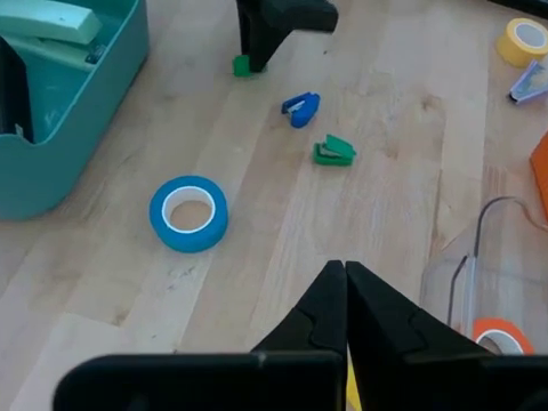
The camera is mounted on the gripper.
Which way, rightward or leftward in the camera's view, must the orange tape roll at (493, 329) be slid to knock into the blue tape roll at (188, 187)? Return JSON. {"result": "leftward"}
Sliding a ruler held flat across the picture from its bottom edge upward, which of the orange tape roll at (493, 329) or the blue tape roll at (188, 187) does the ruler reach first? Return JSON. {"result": "the orange tape roll"}
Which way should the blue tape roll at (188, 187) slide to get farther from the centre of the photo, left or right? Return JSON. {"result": "left"}
